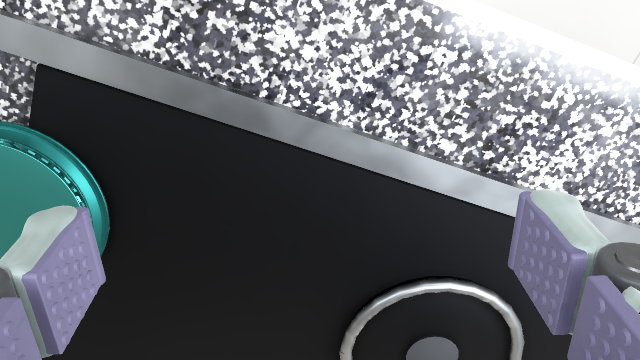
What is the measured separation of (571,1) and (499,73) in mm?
1035

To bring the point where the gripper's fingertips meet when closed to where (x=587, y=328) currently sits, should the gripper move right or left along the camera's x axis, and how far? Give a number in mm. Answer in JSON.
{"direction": "right", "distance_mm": 56}

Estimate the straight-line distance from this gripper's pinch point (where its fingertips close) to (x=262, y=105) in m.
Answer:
0.288

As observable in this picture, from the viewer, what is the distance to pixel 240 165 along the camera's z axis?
443 millimetres

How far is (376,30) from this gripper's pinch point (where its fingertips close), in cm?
29.4

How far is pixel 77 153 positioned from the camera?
1.422 feet

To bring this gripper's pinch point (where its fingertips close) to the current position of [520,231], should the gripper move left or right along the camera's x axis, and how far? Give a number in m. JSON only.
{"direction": "right", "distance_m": 0.054}

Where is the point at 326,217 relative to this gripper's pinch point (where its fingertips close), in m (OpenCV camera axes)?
(0.009, 0.019, 0.329)

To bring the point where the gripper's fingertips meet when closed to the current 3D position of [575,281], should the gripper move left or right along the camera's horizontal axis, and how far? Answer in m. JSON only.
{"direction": "right", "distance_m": 0.057}

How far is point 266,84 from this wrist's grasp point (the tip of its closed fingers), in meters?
0.295

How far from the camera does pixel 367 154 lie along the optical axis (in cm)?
43.7

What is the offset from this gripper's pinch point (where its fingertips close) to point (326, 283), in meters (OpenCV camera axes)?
(0.009, 0.082, 0.362)

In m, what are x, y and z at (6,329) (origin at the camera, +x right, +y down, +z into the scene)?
(-0.056, 0.027, 0.097)

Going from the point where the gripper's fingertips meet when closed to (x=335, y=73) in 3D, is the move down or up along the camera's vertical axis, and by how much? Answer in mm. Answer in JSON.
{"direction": "up", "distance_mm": 96}

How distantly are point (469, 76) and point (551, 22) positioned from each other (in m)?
1.034

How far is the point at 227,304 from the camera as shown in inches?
20.04

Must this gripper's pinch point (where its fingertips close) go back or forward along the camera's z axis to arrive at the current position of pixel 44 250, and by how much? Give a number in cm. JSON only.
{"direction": "back", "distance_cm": 2.4}

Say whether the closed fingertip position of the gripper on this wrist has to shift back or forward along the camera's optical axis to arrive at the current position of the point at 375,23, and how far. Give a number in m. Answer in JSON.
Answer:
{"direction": "forward", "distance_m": 0.260}

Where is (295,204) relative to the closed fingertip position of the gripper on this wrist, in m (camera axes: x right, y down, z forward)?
(-0.017, 0.007, 0.322)

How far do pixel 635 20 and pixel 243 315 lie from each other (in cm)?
126.3
